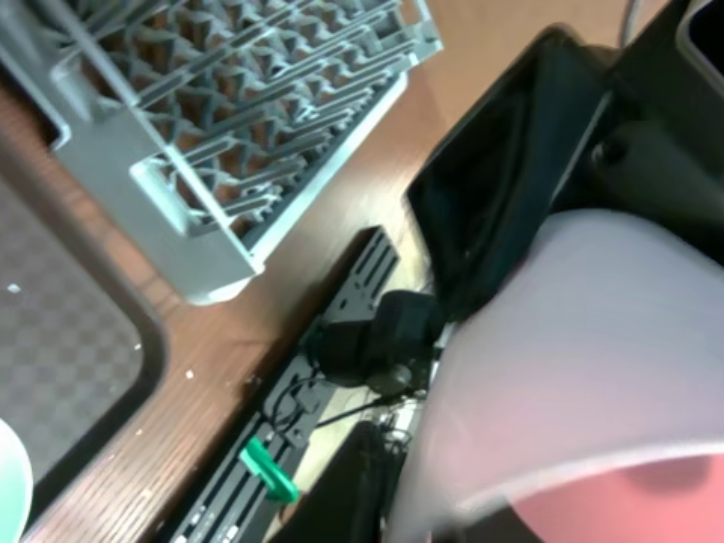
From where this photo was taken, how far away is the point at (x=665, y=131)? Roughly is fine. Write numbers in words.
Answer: One hundred thirty-four millimetres
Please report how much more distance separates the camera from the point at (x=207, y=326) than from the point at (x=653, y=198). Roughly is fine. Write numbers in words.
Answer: Three hundred thirteen millimetres
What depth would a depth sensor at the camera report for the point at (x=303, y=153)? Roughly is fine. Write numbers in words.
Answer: Five hundred forty-four millimetres
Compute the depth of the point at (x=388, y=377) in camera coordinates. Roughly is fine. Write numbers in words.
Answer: Four hundred thirty-two millimetres
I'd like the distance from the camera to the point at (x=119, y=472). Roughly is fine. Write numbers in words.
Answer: Three hundred seventy-four millimetres
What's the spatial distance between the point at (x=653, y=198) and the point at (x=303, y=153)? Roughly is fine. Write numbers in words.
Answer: Four hundred forty-seven millimetres
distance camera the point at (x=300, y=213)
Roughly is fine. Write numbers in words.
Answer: Five hundred twenty-three millimetres
